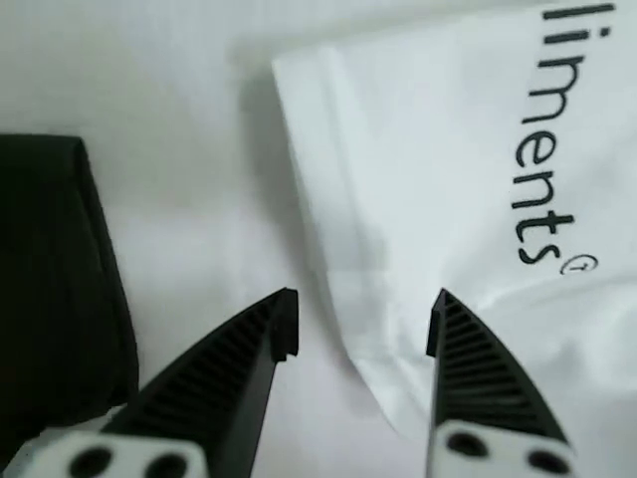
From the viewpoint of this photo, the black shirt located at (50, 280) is 15 centimetres away.
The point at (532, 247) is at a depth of 17 centimetres.
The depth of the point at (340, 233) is 16 centimetres.
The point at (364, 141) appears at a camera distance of 15 centimetres.
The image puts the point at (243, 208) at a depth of 15 centimetres.
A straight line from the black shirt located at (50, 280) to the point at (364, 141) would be 12 centimetres long.
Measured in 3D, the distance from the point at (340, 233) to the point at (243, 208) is 4 centimetres.
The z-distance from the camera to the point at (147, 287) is 17 centimetres.
